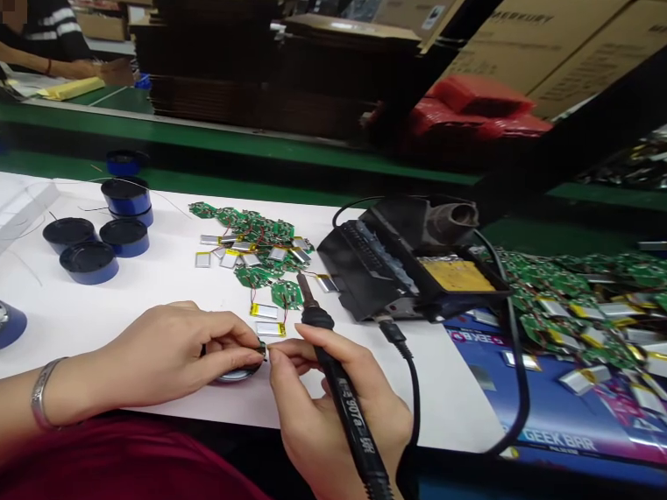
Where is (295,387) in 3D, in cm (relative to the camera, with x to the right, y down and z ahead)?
(-2.5, 12.0, 19.6)

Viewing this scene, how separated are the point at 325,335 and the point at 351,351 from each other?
0.058 ft

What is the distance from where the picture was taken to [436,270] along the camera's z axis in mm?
331

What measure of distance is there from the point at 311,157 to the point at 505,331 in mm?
539

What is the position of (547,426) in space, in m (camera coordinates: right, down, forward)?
(0.178, 0.216, 0.377)

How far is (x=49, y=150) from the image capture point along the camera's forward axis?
0.385 metres

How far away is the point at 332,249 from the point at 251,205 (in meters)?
0.148

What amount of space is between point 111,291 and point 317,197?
1.762 ft

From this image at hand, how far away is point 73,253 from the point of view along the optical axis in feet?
0.733

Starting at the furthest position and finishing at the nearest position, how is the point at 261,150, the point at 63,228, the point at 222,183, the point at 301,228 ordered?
the point at 261,150, the point at 222,183, the point at 301,228, the point at 63,228

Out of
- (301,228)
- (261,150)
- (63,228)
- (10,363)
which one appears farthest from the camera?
(261,150)

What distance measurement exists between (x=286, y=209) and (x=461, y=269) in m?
0.232

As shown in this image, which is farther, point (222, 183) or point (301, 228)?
point (222, 183)

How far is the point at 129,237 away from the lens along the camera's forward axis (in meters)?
0.278

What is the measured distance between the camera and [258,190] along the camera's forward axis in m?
0.619

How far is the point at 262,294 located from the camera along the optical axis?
338 millimetres

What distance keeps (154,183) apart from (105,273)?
0.326 metres

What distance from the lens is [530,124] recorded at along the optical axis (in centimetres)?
78.9

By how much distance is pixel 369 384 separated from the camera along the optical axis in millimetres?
188

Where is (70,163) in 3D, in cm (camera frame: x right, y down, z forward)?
(-53.3, -25.4, 42.2)

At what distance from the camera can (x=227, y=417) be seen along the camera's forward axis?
0.241 meters

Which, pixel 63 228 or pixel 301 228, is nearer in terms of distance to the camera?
pixel 63 228
